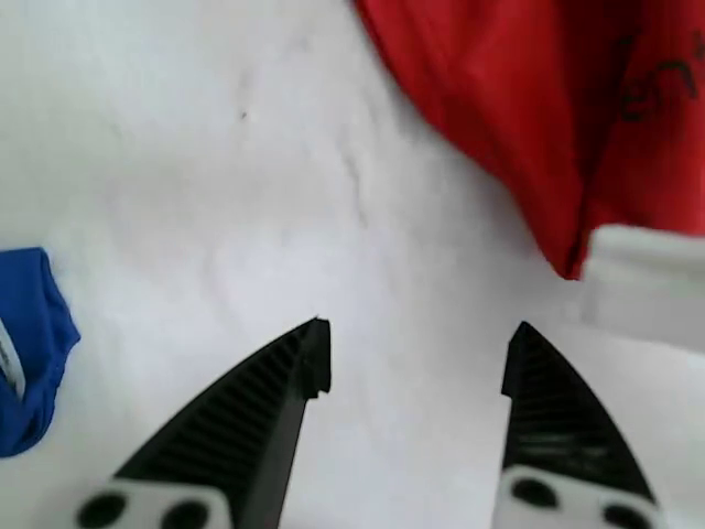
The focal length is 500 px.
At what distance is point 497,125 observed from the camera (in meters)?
0.19

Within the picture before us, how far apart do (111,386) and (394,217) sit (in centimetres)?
14.4

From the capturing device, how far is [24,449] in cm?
19.7

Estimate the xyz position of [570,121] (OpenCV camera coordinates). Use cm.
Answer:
(8.2, -5.4, 18.9)

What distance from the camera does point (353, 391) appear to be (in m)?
0.22

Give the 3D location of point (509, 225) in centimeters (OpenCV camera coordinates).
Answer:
(6.3, -1.6, 19.9)

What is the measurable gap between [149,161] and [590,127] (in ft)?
0.56

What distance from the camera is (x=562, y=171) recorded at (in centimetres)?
19.3

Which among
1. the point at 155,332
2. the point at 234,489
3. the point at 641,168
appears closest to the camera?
the point at 234,489

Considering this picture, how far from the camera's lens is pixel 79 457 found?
22.9cm

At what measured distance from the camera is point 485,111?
186mm

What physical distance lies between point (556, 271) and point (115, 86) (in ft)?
0.61

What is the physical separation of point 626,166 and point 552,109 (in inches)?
1.34

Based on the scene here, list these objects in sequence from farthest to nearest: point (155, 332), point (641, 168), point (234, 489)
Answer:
point (155, 332), point (641, 168), point (234, 489)

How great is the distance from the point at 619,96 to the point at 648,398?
0.13m

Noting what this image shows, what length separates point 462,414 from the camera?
220mm

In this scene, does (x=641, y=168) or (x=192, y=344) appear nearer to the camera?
(x=641, y=168)

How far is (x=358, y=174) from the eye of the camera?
0.20 metres

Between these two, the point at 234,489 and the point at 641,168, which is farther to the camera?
the point at 641,168

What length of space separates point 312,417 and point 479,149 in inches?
5.27

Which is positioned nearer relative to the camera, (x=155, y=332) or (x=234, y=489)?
(x=234, y=489)

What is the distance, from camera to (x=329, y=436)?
22.4 centimetres

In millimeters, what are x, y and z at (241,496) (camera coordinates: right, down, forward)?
(-17, 36, 78)
